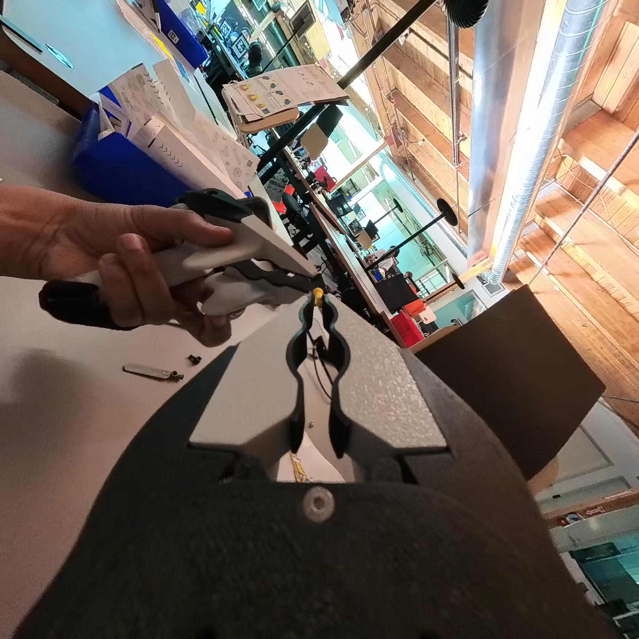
* **depth reading for the surface at (x=631, y=606) (cm):** 322.7
* **the small black pin located at (x=195, y=359) camera depth (cm):** 35.5
* **distance camera to the surface at (x=156, y=398) (cm):** 29.0
* **the surface at (x=322, y=59) to the surface at (x=538, y=39) depth separation (cm):** 261.9
* **lens-to-surface at (x=154, y=50) distance (cm):** 92.6
* **the surface at (x=544, y=413) distance from viewpoint (cm):** 53.3
